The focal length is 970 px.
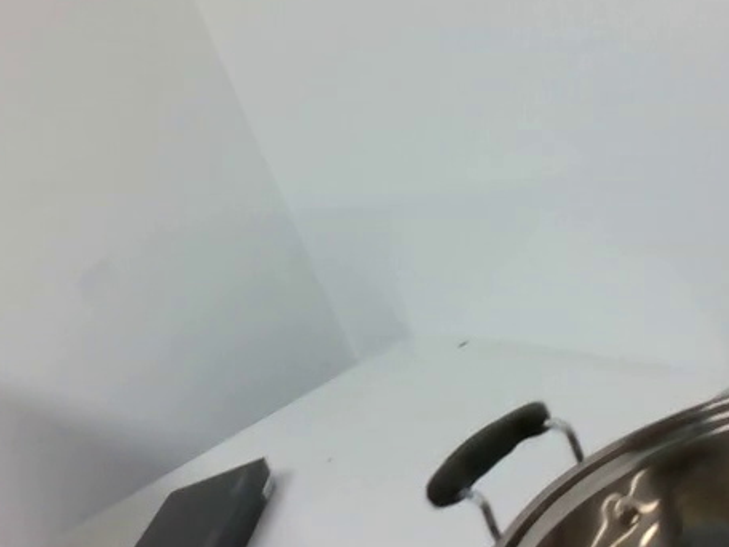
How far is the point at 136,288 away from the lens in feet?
4.191

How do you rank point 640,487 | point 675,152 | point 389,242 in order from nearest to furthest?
point 640,487 → point 675,152 → point 389,242

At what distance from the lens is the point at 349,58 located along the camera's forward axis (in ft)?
3.416

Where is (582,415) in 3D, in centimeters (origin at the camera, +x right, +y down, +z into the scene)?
(18.4, 12.0, 81.5)

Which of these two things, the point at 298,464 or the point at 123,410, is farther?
the point at 123,410

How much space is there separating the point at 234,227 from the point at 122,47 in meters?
0.271

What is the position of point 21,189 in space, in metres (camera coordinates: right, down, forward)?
(-0.420, -0.102, 1.202)

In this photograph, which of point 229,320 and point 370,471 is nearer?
point 370,471

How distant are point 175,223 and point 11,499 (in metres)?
0.411

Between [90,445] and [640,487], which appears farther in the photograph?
[90,445]

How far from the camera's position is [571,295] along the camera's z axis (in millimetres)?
901

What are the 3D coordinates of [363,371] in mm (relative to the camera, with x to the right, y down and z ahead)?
(-1, 122, 1191)

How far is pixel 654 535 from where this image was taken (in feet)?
1.484

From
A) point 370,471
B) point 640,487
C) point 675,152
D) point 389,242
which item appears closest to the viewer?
point 640,487

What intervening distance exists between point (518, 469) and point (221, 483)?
1.062 feet

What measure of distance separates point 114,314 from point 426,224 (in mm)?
452

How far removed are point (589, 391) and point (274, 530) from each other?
0.308m

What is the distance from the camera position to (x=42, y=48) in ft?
3.954

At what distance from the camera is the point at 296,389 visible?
1.386 m

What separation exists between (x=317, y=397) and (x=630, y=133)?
571mm

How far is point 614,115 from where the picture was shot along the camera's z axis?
0.742m

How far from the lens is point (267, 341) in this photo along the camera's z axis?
136.7 cm

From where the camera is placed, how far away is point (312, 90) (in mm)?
1145
